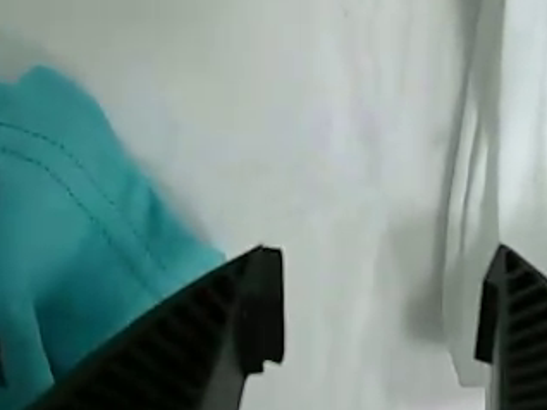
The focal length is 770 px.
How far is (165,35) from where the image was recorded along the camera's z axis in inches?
8.50

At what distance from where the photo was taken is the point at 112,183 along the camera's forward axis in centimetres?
20.4

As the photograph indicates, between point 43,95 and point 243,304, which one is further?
point 43,95

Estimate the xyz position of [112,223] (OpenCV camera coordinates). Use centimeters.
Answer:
(-4.1, 0.5, 20.5)

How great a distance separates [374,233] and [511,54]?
6.3 cm

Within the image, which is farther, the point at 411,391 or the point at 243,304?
the point at 411,391

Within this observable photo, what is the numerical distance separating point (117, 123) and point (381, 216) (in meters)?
0.080

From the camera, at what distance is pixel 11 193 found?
0.617ft

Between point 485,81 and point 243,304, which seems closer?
point 243,304

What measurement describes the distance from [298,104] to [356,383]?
86 mm

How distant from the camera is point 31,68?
0.224 metres

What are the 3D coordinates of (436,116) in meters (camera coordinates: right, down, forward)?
(0.045, -0.025, 0.212)

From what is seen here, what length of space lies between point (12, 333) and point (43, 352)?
0.034 feet

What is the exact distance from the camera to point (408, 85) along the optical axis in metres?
0.210

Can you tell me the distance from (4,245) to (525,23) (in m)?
0.143

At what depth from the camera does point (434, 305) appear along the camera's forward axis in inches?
8.93

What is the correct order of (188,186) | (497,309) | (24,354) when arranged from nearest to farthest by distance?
(497,309) → (24,354) → (188,186)

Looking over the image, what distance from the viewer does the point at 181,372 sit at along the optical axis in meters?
0.103

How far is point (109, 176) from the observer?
8.00 inches

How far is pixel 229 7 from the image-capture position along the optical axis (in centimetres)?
21.1

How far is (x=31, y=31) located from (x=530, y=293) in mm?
162

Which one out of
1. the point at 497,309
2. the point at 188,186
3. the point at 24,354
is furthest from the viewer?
the point at 188,186

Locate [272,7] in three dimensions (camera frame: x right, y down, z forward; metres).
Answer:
(0.000, -0.054, 0.210)
